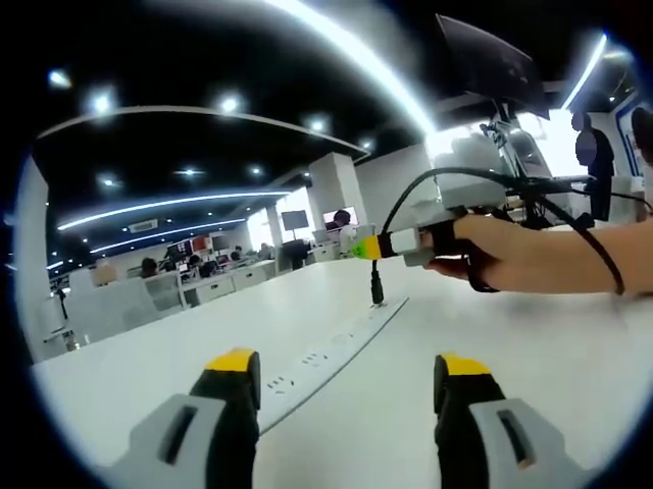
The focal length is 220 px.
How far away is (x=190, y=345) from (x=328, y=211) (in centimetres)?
426.3

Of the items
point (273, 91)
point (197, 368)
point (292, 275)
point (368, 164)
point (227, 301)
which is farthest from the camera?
point (368, 164)

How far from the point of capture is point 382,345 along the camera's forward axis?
0.644ft

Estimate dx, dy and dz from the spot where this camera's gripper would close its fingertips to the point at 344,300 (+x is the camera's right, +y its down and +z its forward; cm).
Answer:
(0.7, 3.5, 24.8)

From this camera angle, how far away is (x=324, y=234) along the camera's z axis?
3761mm

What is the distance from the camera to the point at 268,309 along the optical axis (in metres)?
0.408

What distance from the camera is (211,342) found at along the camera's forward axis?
0.889ft

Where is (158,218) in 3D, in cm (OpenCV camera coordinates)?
(-503.6, -90.6, 429.3)

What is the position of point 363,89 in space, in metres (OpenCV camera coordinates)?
(0.322, -2.385, 2.504)

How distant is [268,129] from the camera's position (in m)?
3.058

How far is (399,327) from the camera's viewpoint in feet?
0.738

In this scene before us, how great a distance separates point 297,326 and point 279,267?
2.118 meters

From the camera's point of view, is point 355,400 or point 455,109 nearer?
point 355,400

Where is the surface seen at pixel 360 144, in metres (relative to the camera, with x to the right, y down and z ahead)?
(0.418, -2.371, 4.348)

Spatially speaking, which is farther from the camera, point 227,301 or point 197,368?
point 227,301

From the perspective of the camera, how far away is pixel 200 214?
16.866 feet

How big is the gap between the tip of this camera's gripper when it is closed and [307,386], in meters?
0.071

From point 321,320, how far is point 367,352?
122 millimetres

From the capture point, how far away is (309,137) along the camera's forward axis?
3.669m

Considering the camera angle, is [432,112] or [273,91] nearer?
[273,91]

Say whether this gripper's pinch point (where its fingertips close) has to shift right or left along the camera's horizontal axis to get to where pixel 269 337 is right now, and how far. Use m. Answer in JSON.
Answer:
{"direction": "left", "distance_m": 0.096}

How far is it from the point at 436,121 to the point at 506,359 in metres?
4.816

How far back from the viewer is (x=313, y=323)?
0.293 m

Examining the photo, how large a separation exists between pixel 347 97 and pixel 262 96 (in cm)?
126.5

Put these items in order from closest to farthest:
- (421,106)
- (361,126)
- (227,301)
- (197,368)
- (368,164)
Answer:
1. (197,368)
2. (227,301)
3. (421,106)
4. (361,126)
5. (368,164)

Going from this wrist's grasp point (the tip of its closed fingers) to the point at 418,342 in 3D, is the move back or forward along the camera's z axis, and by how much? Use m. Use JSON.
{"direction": "forward", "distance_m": 0.059}

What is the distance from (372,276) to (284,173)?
209.12 inches
